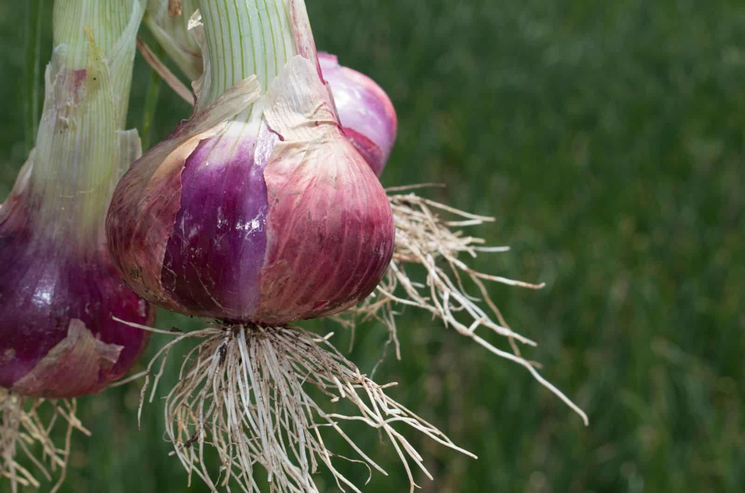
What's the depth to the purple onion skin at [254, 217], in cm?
~27.9 cm
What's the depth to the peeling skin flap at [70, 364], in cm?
~31.6 cm
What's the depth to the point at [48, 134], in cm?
~31.6 cm
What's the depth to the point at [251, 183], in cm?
~28.0 cm
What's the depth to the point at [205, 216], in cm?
~28.0 cm
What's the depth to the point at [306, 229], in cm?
~28.0 cm
